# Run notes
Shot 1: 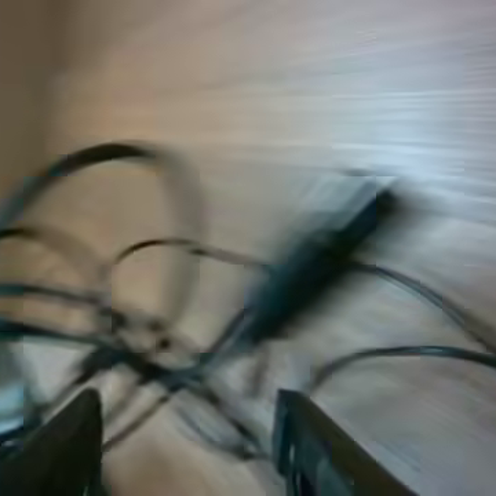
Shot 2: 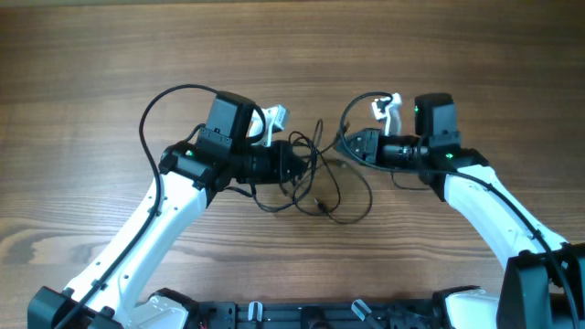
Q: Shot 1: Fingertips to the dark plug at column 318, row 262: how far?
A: 0.164 m
